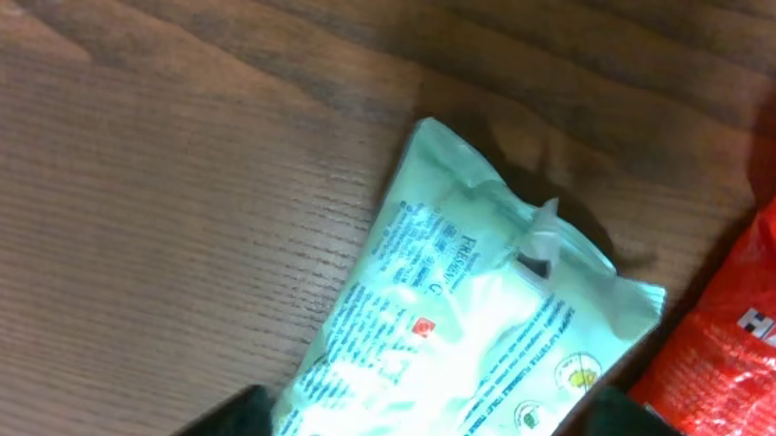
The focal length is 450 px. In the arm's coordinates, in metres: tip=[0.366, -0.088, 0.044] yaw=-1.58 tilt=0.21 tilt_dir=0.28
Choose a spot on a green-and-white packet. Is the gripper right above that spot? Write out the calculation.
Green-and-white packet: at (486, 318)
Spot straight below the gripper: (430, 351)
Error right in the picture: about 0.015 m
Error up in the picture: about 0.009 m
Picture right, in the arm's axes = (cos(yaw), sin(yaw)) = (cos(-1.58), sin(-1.58)) = (-0.009, -1.000)
Picture up, in the arm's axes = (-sin(yaw), cos(yaw)) = (1.000, -0.009)
Move = error right * picture right + error up * picture up = 0.015 * (-0.009, -1.000) + 0.009 * (1.000, -0.009) = (0.009, -0.015) m
New position = tip + move = (0.366, -0.088) + (0.009, -0.015) = (0.375, -0.103) m
Distance to move = sqrt(0.009^2 + (-0.015)^2) = 0.017 m
Lined up (within 0.02 m)? 0.017 < 0.02, so yes
